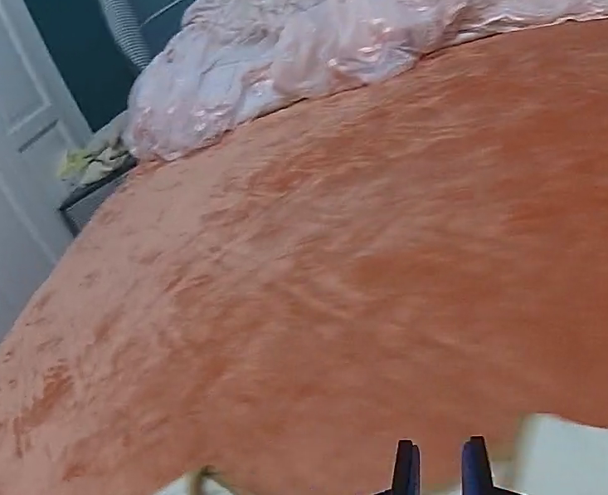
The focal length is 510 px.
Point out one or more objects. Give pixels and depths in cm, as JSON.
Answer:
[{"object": "crumpled pink quilt", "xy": [435, 6], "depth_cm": 86.4}]

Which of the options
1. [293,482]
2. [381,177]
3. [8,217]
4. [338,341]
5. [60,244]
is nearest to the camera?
[293,482]

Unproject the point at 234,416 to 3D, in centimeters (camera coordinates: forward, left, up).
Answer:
(31.7, 4.8, -10.5)

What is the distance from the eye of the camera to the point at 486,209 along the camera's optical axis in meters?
0.374

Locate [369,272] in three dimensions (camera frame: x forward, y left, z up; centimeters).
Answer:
(37.5, -4.8, -1.8)

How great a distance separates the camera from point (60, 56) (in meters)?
1.729

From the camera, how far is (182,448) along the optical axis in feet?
1.039

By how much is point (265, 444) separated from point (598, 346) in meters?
0.192

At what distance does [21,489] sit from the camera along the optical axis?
1.237 ft

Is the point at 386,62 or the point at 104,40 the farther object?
the point at 104,40

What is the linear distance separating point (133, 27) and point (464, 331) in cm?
153.0

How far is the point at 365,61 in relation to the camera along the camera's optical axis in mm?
881

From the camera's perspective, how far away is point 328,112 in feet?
2.698

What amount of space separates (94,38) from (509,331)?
1830mm

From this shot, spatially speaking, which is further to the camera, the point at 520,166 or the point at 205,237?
the point at 205,237

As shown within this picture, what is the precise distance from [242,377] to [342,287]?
97 mm

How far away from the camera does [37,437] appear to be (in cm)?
43.3

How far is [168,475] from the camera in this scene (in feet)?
0.991
